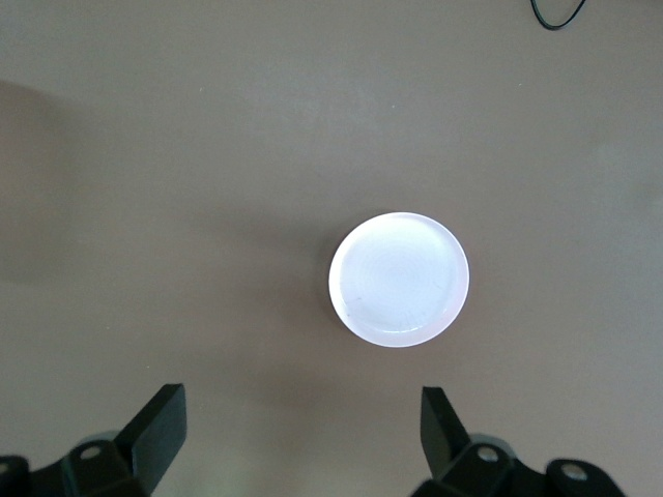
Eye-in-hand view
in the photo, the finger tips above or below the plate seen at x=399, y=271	below
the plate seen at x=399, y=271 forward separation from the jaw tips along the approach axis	15 inches
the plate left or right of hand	right
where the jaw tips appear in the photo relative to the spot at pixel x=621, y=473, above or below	above
